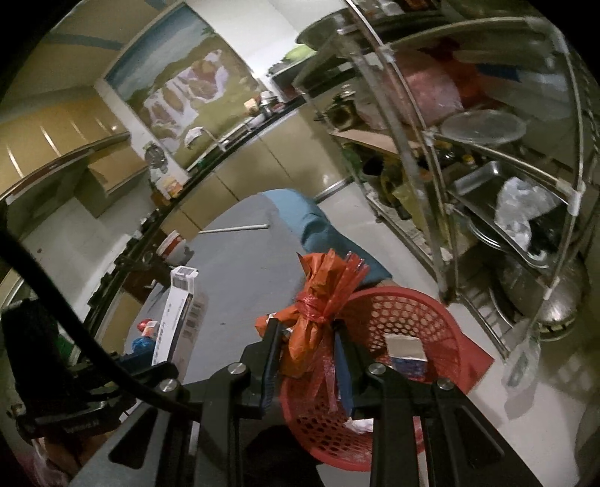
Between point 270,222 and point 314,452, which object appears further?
point 270,222

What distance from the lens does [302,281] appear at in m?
0.332

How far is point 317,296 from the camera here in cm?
12.0

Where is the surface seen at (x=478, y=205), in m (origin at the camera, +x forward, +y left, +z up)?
(0.364, -0.362, 0.121)

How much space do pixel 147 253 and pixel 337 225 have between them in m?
1.179

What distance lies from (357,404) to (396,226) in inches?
36.70

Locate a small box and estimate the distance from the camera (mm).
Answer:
(405, 347), 288 mm

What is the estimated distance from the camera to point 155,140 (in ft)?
5.579

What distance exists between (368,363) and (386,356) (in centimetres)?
32.5

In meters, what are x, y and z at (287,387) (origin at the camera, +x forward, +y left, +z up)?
(0.279, 0.022, -0.168)

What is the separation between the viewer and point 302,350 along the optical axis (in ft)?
0.352

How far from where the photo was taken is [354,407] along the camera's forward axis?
6.6cm

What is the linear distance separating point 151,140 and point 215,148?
72.6 centimetres

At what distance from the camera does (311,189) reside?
171.8cm

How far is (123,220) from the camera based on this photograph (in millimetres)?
1617

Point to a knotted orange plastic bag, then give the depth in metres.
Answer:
[319, 311], 0.117 metres

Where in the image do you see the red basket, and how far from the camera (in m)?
(405, 318), 0.309 m

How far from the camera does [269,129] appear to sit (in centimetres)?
140.5

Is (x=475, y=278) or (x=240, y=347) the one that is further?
(x=475, y=278)

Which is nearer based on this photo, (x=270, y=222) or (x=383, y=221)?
(x=270, y=222)
